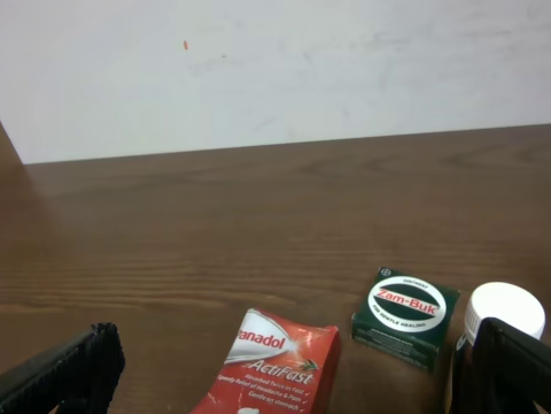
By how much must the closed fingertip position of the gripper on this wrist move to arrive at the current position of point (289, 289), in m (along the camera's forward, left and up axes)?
(0.243, -0.011, -0.041)

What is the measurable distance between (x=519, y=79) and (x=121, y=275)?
0.59 m

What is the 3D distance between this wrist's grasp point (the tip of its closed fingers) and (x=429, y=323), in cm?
19.8

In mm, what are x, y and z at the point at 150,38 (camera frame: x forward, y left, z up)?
(567, 188, 255)

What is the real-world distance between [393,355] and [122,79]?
0.57 metres

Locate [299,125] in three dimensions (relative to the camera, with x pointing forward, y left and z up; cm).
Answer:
(61.0, -3.9, 13.2)

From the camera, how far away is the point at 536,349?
7.2 centimetres

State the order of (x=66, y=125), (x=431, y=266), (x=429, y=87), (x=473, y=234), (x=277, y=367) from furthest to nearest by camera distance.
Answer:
(x=66, y=125), (x=429, y=87), (x=473, y=234), (x=431, y=266), (x=277, y=367)

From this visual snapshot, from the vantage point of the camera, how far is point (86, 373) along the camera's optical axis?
82 millimetres

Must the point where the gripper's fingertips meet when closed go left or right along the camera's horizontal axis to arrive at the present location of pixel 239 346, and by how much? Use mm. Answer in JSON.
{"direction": "left", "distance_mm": 26}

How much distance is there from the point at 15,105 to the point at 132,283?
486 mm

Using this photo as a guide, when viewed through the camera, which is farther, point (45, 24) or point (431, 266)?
point (45, 24)

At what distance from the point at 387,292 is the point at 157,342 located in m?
0.19

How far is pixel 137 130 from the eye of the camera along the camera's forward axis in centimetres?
65.0

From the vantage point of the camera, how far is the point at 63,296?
1.220ft

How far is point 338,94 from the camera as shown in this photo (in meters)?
0.58

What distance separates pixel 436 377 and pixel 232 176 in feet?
1.25

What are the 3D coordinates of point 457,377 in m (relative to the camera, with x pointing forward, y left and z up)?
(0.188, -0.094, -0.088)

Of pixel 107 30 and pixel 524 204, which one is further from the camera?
pixel 107 30

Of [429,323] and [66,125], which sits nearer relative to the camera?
[429,323]

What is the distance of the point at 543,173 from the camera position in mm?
446

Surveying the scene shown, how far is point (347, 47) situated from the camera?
538 mm

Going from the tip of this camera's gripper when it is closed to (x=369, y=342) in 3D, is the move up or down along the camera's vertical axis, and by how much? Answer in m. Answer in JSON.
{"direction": "down", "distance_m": 0.067}

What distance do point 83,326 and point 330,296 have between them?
0.720 feet

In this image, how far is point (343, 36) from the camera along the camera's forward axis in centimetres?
53.1

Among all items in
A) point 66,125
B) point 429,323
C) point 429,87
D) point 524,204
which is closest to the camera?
point 429,323

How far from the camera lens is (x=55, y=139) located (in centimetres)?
68.0
